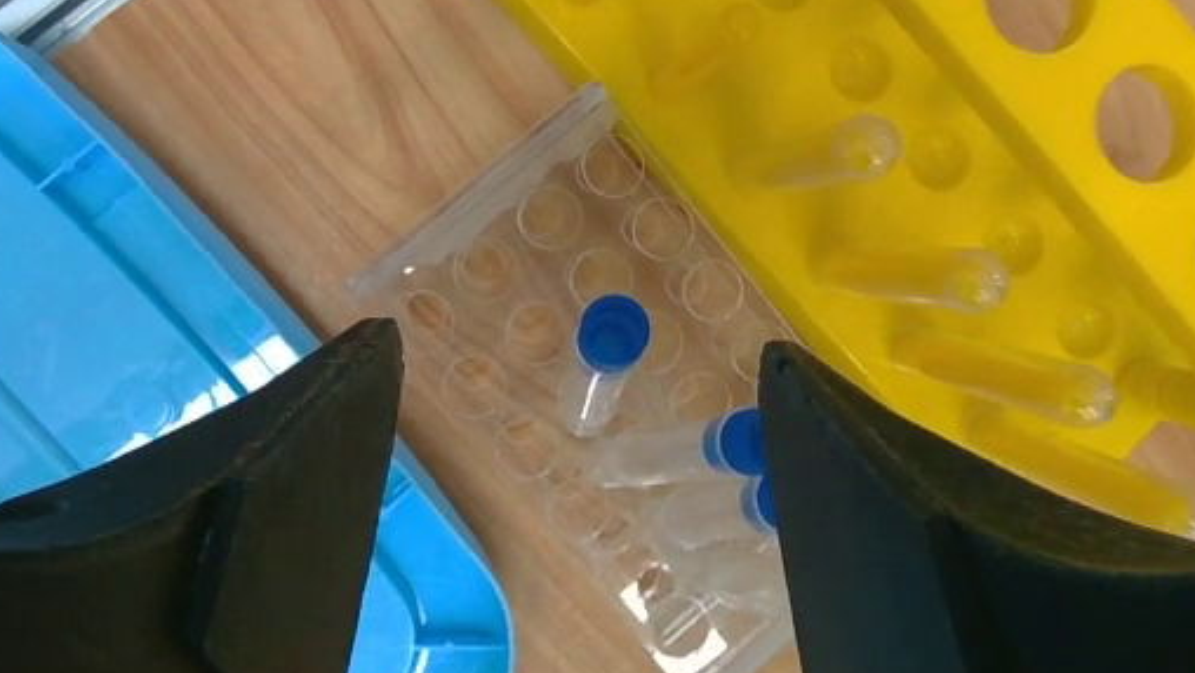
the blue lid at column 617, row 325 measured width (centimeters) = 1.3
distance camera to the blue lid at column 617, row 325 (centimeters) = 16.5
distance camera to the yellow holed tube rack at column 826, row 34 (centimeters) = 24.0
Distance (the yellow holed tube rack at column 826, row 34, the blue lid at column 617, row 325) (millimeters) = 118
